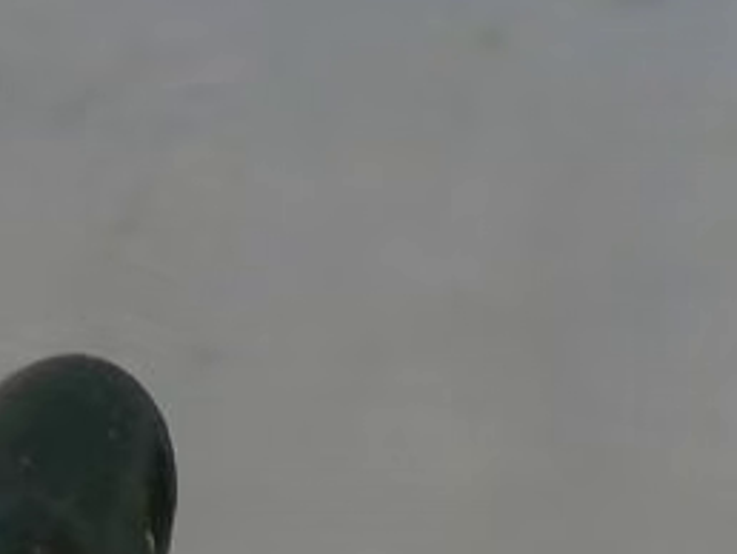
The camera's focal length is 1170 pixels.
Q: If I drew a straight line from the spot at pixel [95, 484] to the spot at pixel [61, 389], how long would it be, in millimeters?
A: 14 mm or so.
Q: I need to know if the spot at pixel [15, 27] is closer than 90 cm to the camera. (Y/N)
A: Y
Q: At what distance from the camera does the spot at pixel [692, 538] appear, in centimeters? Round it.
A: I'd estimate 82 cm.
